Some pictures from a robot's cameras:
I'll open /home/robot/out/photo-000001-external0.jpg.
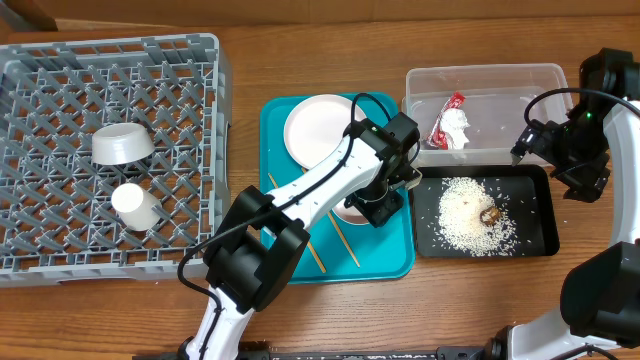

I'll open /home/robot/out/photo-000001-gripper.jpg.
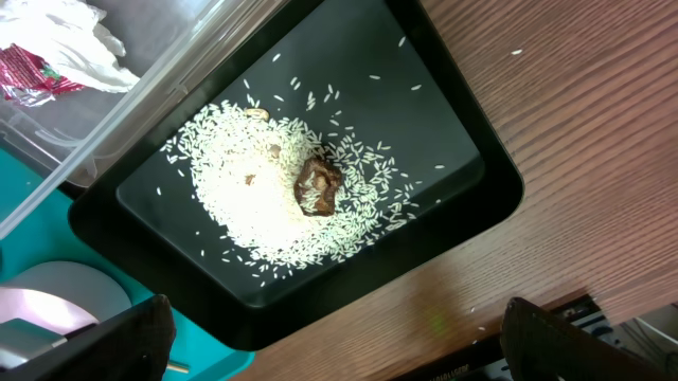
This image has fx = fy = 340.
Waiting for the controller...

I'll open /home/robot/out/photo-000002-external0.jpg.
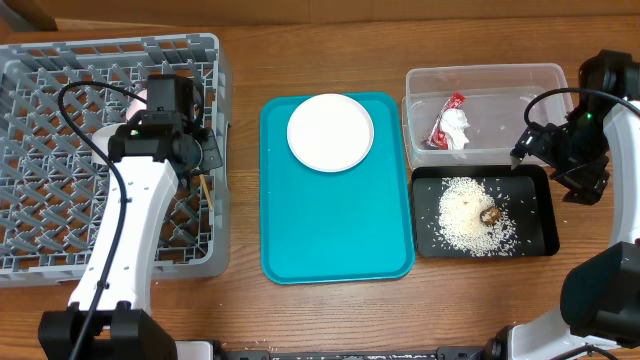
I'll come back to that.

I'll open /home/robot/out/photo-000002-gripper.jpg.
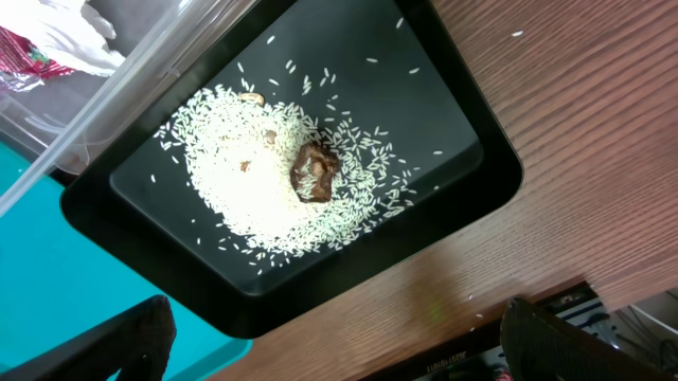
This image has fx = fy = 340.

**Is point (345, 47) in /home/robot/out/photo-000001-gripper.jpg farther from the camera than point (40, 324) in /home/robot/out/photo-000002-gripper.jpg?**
no

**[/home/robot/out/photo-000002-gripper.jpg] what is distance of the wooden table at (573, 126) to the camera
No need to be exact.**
240 mm

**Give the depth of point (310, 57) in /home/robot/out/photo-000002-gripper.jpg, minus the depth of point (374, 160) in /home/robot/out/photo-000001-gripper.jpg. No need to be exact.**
-34 mm

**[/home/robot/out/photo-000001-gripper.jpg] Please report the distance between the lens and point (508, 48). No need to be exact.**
216 mm

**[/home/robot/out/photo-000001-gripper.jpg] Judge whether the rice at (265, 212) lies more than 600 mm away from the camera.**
no

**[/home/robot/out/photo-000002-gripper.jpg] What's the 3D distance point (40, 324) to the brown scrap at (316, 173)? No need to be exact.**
351 mm

